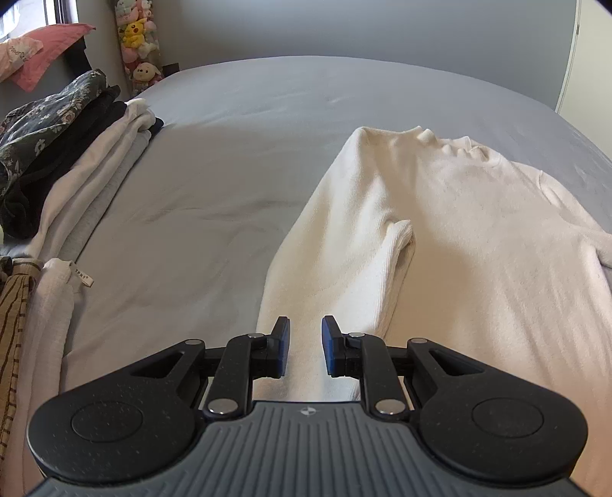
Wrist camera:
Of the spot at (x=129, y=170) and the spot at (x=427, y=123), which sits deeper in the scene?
the spot at (x=427, y=123)

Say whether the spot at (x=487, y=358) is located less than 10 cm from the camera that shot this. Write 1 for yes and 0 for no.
0

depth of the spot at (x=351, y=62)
80 cm

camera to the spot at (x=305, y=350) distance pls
18 cm

